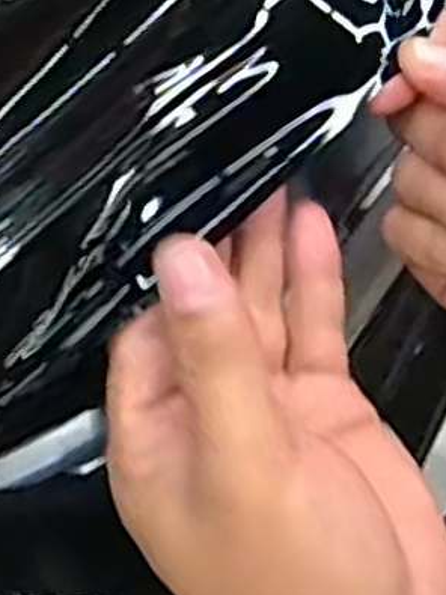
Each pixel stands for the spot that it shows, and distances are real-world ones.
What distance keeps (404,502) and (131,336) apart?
0.086m

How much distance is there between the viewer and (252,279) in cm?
29.3

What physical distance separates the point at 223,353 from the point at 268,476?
0.032m

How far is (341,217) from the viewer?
344 mm

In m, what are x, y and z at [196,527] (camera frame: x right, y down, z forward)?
(-0.006, 0.056, 0.246)

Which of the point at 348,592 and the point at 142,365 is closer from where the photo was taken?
the point at 348,592

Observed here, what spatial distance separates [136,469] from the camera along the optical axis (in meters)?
0.263

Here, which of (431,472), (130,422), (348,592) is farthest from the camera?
(431,472)

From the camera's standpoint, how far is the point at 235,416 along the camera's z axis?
0.791 feet

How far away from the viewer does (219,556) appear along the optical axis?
24.4 centimetres

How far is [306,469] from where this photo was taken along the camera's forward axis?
0.794ft

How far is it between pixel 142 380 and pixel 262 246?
0.055m

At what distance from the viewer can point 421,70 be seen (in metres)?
0.280

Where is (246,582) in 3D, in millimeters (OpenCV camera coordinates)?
(6, 68, 242)

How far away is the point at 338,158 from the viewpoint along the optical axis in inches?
13.61

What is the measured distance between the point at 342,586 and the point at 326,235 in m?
0.103

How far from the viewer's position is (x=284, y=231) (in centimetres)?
29.4

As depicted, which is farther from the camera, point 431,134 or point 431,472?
point 431,472

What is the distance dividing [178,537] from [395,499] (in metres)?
0.060

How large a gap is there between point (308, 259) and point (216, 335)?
59 mm

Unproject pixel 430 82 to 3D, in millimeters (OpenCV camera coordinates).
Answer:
(59, -62, 280)

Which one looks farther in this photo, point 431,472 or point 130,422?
point 431,472

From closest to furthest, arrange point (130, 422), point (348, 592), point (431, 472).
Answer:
point (348, 592)
point (130, 422)
point (431, 472)
